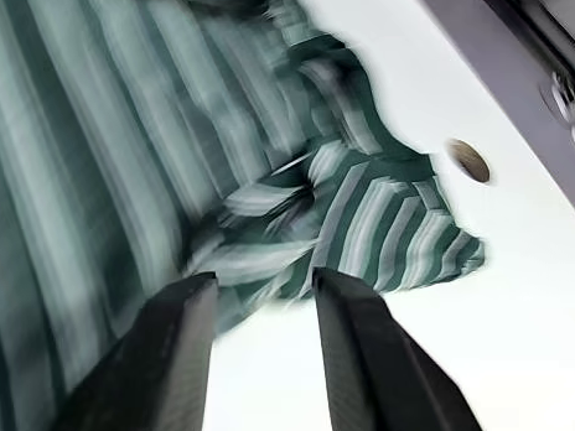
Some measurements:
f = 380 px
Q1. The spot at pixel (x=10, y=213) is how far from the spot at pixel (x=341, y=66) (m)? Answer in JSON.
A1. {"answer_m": 0.267}

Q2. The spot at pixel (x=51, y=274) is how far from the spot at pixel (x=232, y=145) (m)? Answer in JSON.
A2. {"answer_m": 0.123}

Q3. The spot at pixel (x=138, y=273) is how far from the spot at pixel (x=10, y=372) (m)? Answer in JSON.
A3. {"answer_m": 0.058}

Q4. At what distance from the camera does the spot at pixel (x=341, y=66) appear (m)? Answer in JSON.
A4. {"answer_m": 0.328}

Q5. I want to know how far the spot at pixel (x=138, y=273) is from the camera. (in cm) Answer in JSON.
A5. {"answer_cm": 17.0}

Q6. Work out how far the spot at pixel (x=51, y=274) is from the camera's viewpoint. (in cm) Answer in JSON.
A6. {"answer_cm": 15.4}

